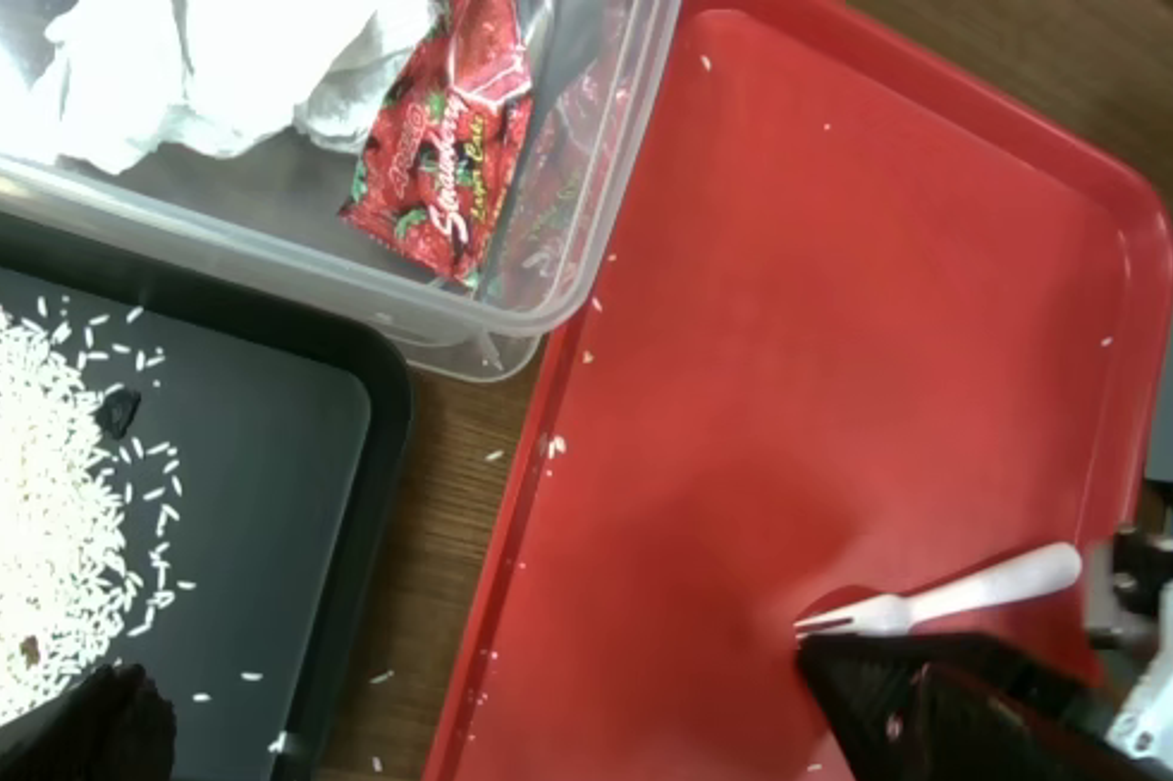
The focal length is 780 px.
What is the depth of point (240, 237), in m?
0.187
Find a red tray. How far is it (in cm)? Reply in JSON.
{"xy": [844, 395], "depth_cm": 33.6}
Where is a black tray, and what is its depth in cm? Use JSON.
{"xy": [283, 402], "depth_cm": 26.7}
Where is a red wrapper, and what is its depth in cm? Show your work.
Location: (447, 132)
Edge pixels: (382, 107), (517, 156)
Apparent span = sqrt((517 - 382)^2 + (156 - 107)^2) = 144 px
Physical span ≈ 5.0 cm
Depth = focal length * physical span / apparent span = 780 * 5.0 / 144 = 27.1 cm
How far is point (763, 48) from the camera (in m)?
0.330
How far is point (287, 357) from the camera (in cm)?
26.8
